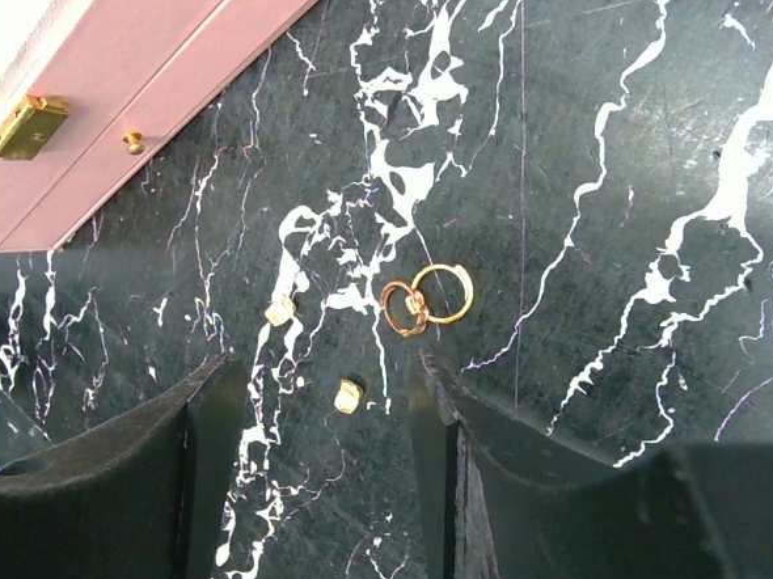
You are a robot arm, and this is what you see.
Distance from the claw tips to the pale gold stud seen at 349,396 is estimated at 8.4 centimetres.
